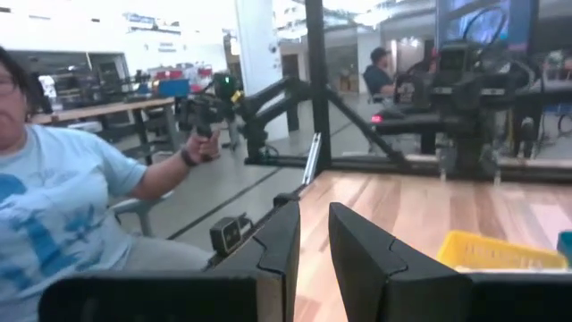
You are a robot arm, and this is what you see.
the yellow bin located at 469,250 fingertip range:
13.6in
